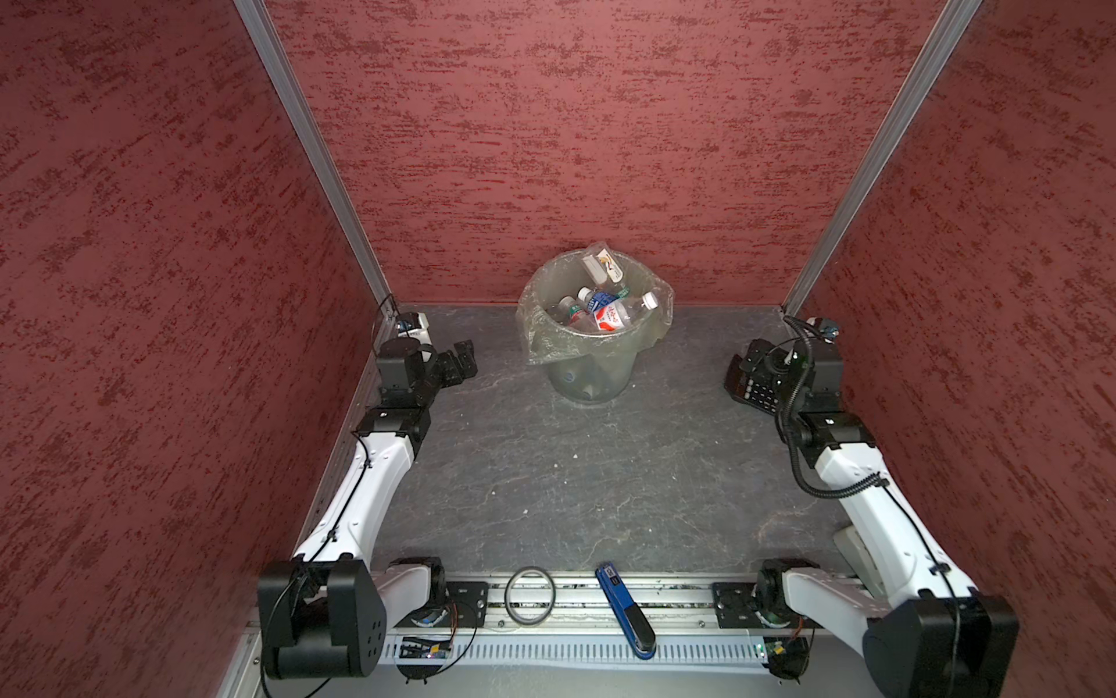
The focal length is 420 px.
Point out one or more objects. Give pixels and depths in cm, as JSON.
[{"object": "blue black handheld tool", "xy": [641, 638], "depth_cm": 69.6}, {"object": "black rubber ring", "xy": [553, 590], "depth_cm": 76.1}]
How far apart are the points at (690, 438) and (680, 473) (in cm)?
9.2
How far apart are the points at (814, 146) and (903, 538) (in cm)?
79.8
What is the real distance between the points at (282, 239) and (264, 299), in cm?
13.1
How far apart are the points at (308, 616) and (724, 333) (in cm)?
106.5
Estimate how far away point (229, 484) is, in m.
0.696
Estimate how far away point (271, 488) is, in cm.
79.8
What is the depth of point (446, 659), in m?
0.715
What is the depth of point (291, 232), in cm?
84.9
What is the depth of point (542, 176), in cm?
94.7
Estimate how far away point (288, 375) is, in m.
0.853
